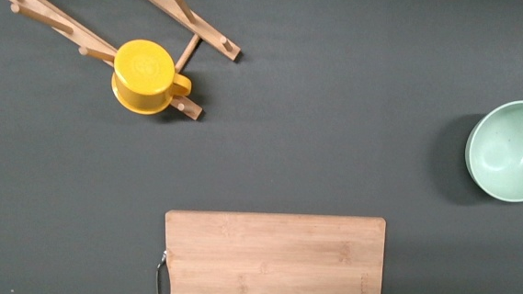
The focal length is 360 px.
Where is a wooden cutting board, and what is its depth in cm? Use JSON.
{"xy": [280, 288], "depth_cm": 54.7}
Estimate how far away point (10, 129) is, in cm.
53.0
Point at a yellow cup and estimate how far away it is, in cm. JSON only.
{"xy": [145, 80], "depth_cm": 41.4}
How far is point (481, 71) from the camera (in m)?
0.508
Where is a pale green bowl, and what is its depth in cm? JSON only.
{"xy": [517, 147], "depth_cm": 51.5}
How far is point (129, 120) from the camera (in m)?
0.526
